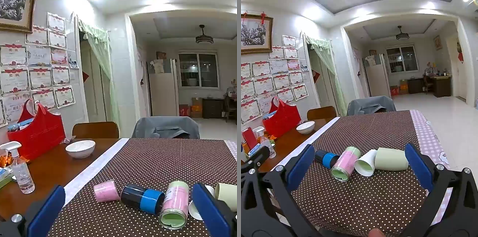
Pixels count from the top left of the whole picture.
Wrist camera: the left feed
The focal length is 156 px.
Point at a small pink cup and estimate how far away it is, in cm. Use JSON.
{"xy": [105, 190], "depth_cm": 42.9}
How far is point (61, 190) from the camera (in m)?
0.103
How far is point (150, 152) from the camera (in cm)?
77.2
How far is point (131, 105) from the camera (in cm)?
254.4
